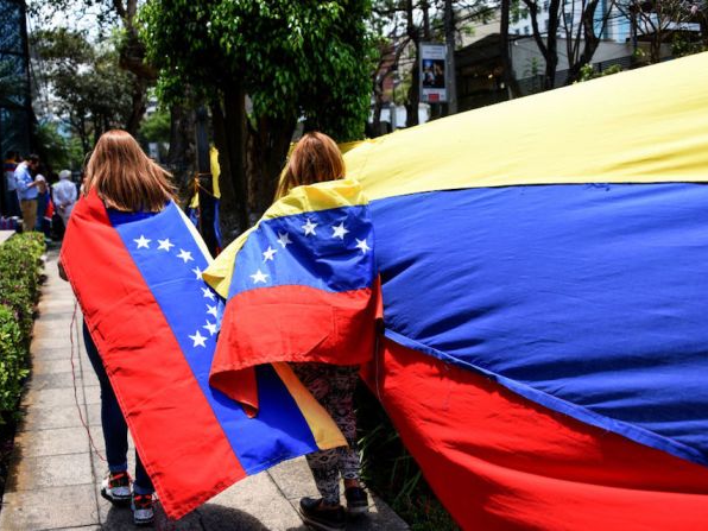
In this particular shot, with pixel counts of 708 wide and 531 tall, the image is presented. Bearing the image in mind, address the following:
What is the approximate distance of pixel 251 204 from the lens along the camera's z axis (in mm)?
7759

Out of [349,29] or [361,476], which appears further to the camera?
[349,29]

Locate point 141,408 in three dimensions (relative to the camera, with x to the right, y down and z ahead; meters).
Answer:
(-0.88, 0.59, 3.38)

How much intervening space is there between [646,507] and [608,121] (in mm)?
1426

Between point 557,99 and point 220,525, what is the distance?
8.22ft

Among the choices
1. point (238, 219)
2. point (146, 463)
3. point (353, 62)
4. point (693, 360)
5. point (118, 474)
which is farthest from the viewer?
point (238, 219)

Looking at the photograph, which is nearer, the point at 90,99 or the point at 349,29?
the point at 349,29

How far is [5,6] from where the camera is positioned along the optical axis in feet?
65.2

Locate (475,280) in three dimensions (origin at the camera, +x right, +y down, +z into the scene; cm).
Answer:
(45, 6, 301)

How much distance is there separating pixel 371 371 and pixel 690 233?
154cm

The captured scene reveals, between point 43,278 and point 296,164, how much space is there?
8.90m

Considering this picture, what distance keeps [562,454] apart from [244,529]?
1.87 metres

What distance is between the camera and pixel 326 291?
11.1 feet

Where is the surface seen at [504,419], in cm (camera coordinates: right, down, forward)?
(51, 53, 278)

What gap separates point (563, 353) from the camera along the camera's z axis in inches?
103

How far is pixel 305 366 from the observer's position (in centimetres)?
361

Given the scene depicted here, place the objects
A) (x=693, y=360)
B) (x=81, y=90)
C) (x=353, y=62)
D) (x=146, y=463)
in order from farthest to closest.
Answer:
(x=81, y=90) → (x=353, y=62) → (x=146, y=463) → (x=693, y=360)

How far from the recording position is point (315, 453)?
3.70m

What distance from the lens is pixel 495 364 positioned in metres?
2.82

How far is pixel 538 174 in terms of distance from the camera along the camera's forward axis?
3154mm

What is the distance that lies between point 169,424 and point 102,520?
0.96 metres

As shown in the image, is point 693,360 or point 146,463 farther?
point 146,463

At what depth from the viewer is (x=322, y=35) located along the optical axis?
19.7ft
